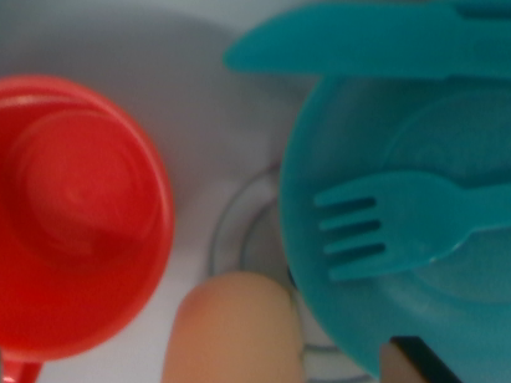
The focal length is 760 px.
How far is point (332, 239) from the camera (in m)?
0.183
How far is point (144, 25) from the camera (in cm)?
19.4
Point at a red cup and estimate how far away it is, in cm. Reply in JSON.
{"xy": [34, 208], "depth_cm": 19.6}
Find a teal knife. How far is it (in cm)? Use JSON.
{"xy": [424, 40], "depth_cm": 17.4}
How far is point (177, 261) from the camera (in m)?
0.201
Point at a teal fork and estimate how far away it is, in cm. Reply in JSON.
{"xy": [399, 220], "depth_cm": 18.2}
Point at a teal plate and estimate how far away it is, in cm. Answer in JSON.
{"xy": [499, 306], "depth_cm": 18.2}
